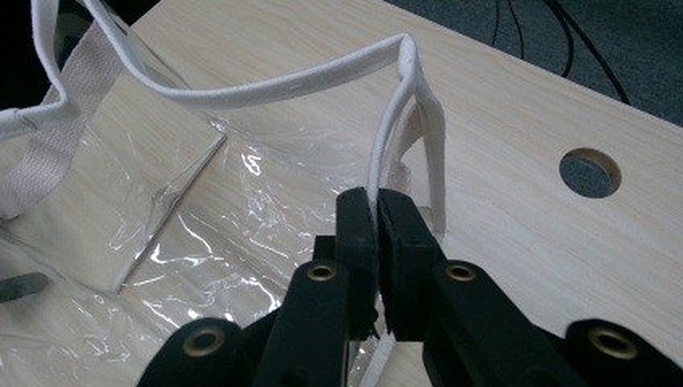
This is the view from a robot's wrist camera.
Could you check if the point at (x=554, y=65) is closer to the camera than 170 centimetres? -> yes
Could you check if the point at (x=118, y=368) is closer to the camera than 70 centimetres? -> yes
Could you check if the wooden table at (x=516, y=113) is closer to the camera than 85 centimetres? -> yes
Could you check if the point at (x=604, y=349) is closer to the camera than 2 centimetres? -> no
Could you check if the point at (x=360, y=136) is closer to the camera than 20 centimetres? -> no
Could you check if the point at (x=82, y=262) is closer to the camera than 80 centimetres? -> yes
